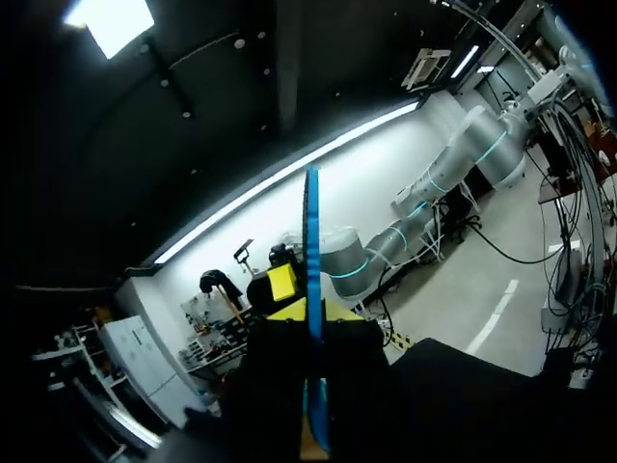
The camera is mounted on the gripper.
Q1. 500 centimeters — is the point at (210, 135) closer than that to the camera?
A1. Yes

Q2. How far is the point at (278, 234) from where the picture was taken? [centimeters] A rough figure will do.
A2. Roughly 309 centimeters.

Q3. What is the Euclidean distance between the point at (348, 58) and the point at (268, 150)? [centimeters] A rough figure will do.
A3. It's about 215 centimeters.

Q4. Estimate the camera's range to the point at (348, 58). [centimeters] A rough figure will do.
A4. 249 centimeters, roughly.

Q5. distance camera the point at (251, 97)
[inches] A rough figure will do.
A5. About 92 inches from the camera.

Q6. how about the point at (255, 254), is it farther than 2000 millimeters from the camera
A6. Yes

